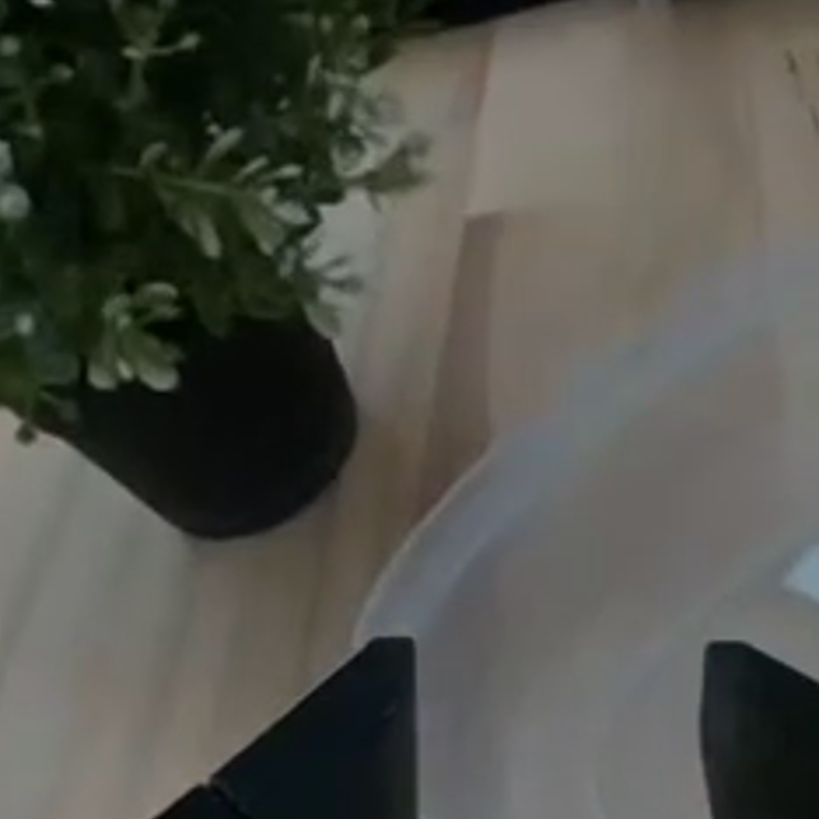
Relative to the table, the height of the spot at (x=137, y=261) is 4.5 in.
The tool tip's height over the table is 4.8 in.
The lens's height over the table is 8.6 in.
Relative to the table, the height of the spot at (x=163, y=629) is 0.0 in.
